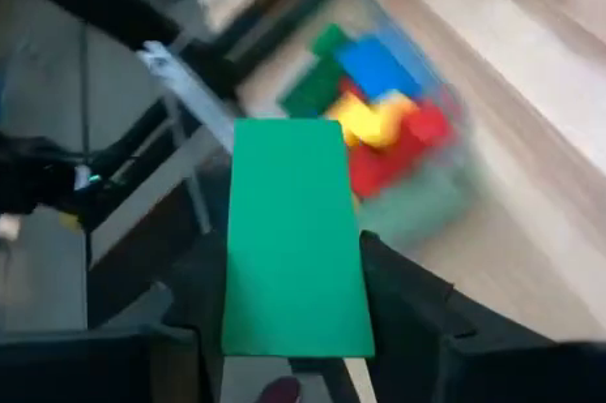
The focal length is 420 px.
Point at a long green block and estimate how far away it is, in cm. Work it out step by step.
Pixel: (293, 238)
Edge pixels: (227, 238), (358, 238)
Size in pixels = 358 - 227 = 131 px
Physical size ≈ 2.8 cm
Distance from the camera = focal length · physical size / size in pixels = 420 · 2.8 / 131 = 9.0 cm
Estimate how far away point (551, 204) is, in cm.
22.7
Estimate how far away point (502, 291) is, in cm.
23.0
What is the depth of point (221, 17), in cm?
50.0
